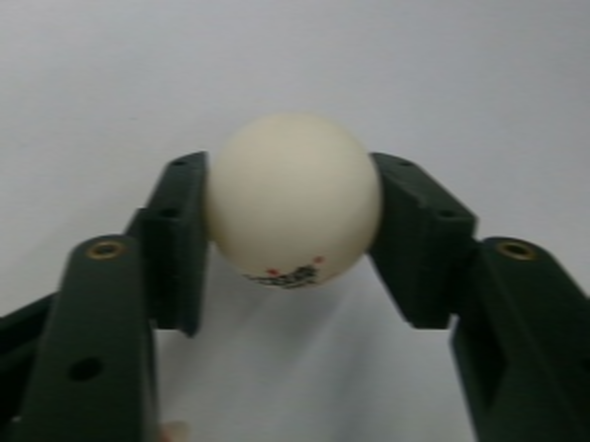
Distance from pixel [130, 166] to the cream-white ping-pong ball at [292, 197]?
7.0 cm.
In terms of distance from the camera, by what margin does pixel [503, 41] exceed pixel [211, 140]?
5.9 cm.
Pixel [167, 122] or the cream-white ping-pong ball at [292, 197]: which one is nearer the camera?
The cream-white ping-pong ball at [292, 197].
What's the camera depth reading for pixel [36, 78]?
12.5 cm.
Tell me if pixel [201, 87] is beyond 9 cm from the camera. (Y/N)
Y.
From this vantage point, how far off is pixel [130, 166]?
12.1 cm.
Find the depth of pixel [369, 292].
12.6 cm.
